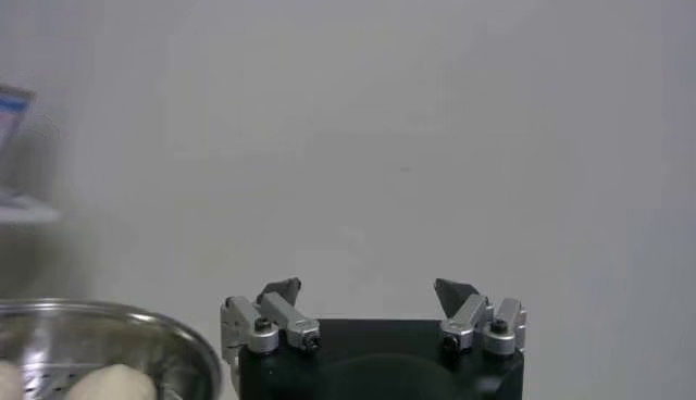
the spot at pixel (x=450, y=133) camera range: 18.5 inches
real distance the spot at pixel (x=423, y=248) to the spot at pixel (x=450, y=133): 6.2 inches
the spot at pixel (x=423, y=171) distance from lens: 18.9 inches
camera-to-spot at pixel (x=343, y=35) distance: 22.4 inches
